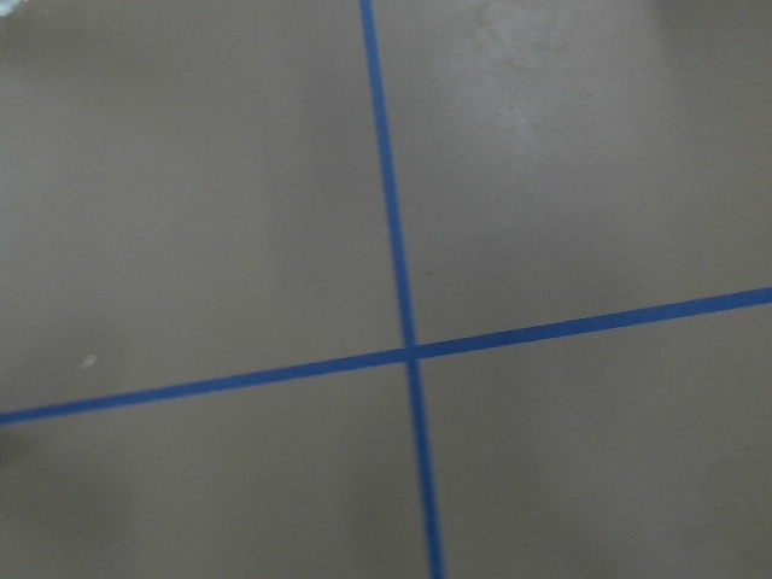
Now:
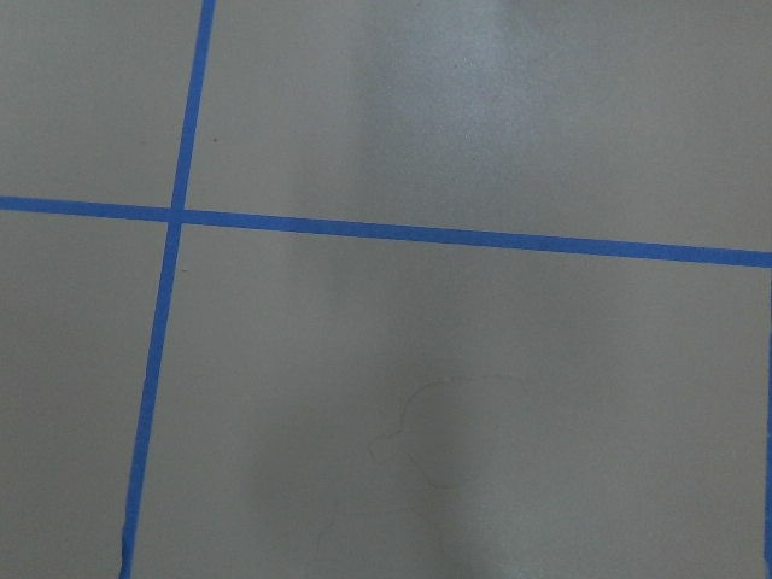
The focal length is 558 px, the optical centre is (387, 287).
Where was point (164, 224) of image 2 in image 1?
[403, 364]
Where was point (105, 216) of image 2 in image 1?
[344, 369]
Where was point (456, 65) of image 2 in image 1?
[641, 146]
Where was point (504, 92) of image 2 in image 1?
[699, 158]
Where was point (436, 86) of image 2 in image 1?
[627, 170]
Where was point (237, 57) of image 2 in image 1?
[424, 193]
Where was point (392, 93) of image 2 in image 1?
[586, 188]
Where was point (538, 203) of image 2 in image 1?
out of view
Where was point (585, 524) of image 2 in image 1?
out of view
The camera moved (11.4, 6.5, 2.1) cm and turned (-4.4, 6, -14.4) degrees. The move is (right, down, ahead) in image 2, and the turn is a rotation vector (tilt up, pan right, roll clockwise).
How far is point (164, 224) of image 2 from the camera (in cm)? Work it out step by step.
Match in image 1: (403, 364)
Lens distortion: small
Corrected for the turn = (403, 364) rotated by (4.4, -6, 14.4) degrees = (331, 316)
Shift in x = 331 − 164 = 167 px
Pixels from centre = 331 − 387 = -56 px
Depth = (focal length × move right − pixels from centre × move ahead) ÷ shift = (558 × 11.4 − (-56) × 2.1) ÷ 167 = (6361.2 − (-117.6)) ÷ 167 = 6478.8 ÷ 167 = 38.8 cm
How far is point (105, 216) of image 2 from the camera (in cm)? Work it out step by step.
Match in image 1: (344, 369)
Lens distortion: small
Corrected for the turn = (344, 369) rotated by (4.4, -6, 14.4) degrees = (272, 306)
Shift in x = 272 − 105 = 167 px
Pixels from centre = 272 − 387 = -115 px
Depth = (focal length × move right − pixels from centre × move ahead) ÷ shift = (558 × 11.4 − (-115) × 2.1) ÷ 167 = (6361.2 − (-241.5)) ÷ 167 = 6602.7 ÷ 167 = 39.5 cm
